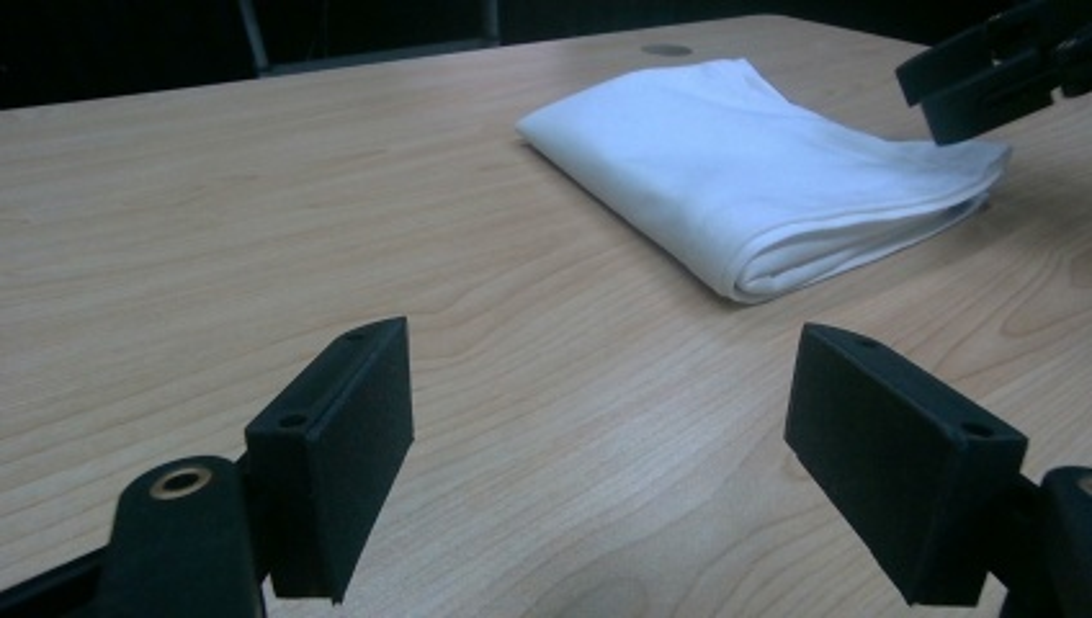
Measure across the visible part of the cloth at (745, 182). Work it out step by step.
Actual size: about 20.8 cm
Opposite edges: (529, 113), (919, 239)
Size in the image = sqrt((919 - 529)^2 + (239 - 113)^2) = 410 px
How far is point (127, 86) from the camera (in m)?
1.442
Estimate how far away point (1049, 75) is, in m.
0.214
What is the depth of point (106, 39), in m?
1.381
